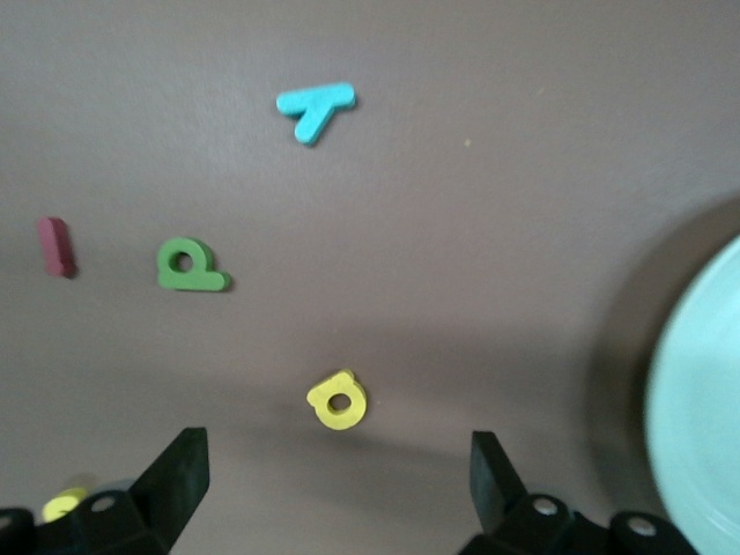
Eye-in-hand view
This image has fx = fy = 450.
**Quick one: depth of the spot at pixel x=311, y=120? (Unit: inches) Round it. Answer in a sentence.**
It's 8 inches away.

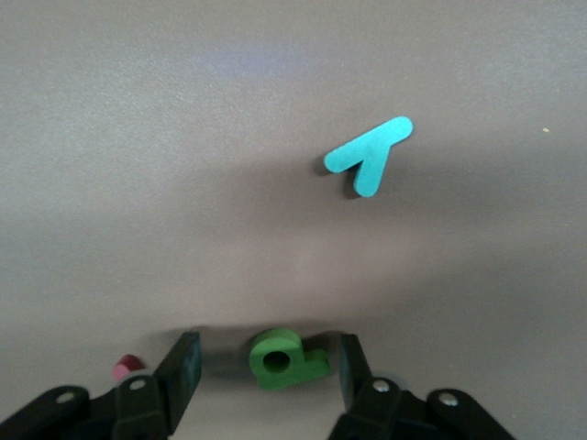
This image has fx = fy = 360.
**Quick one: depth of the spot at pixel x=294, y=129? (Unit: inches) Round it. Answer in a sentence.**
It's 6 inches away.

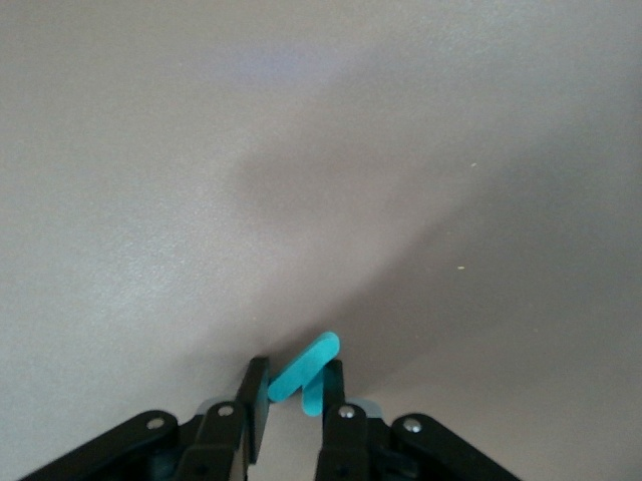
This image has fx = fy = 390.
**Quick one: depth of the spot at pixel x=410, y=132? (Unit: inches) Round it. Answer in a sentence.**
It's 6 inches away.

